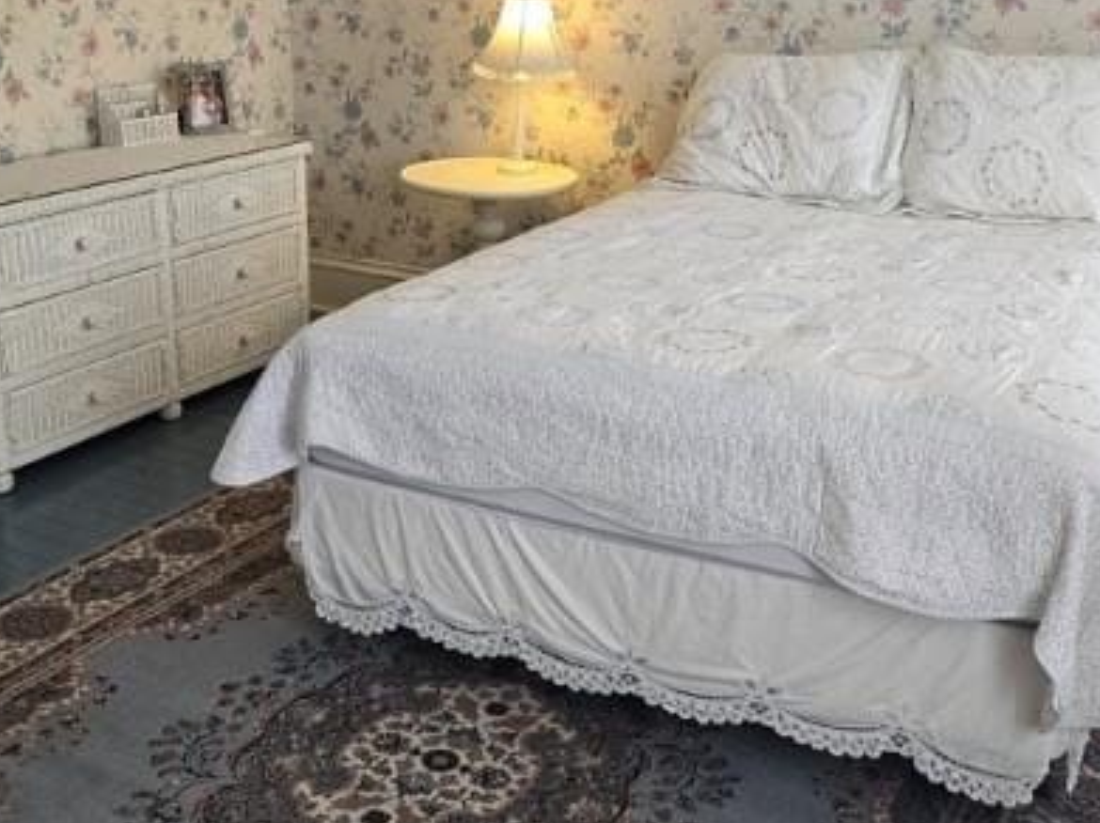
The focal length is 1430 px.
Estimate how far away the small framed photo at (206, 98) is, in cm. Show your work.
Edge pixels: (202, 62), (202, 133)
Physical size ≈ 22.5 cm
Size in pixels = 133 - 62 = 71 px
Depth = focal length * physical size / size in pixels = 1430 * 22.5 / 71 = 453.2 cm
